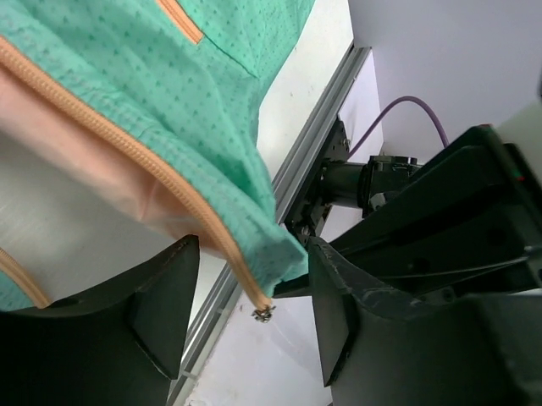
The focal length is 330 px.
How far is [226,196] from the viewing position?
134mm

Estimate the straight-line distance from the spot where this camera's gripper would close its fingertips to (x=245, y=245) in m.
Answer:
0.010

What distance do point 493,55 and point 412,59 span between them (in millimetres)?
119

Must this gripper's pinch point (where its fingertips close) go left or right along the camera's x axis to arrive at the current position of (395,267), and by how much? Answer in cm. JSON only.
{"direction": "right", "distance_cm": 6.8}

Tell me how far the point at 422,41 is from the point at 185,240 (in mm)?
575

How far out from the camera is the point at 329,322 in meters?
0.095

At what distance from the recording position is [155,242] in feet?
0.810

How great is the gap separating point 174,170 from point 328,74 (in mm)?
398

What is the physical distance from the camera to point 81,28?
148mm

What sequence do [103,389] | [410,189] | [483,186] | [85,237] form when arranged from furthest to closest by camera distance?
[85,237] > [410,189] > [483,186] > [103,389]

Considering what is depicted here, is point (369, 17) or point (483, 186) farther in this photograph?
point (369, 17)

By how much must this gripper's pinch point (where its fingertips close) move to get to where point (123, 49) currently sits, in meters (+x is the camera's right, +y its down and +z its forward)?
(-0.065, -0.094, 0.014)

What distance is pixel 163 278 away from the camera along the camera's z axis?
0.320ft

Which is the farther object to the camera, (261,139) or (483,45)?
(483,45)

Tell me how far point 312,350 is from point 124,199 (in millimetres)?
513

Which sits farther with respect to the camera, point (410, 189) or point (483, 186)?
point (410, 189)

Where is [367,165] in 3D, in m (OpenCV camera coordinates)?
(0.131, -0.052, 0.425)

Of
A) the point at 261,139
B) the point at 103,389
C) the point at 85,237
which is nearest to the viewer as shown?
the point at 103,389

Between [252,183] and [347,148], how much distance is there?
0.410 m

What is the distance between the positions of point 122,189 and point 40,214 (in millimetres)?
76

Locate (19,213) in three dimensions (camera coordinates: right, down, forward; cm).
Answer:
(-12.6, 0.4, 16.9)

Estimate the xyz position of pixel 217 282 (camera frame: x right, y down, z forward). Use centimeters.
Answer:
(-4.5, 7.2, 31.6)

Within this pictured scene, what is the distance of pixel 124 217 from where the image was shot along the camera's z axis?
22.2cm

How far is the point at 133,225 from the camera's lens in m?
0.229

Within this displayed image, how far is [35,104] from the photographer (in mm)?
116

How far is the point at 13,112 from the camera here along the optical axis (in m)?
0.114

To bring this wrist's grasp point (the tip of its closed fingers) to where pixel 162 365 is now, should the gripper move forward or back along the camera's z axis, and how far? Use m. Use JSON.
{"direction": "back", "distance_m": 0.053}
